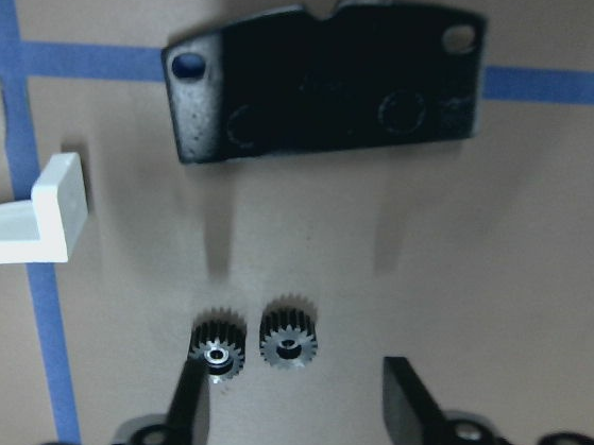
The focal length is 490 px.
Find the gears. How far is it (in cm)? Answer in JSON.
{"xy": [288, 337], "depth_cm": 18.2}
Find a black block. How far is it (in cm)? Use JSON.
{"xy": [327, 83], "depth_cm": 13.9}
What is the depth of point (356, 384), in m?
0.205
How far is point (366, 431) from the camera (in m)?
0.217
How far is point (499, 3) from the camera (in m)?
0.140
